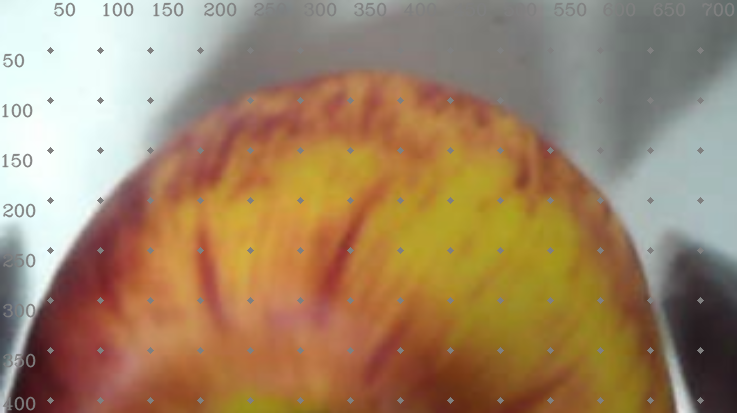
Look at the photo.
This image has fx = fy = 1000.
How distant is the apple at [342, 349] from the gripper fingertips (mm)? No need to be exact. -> 50mm
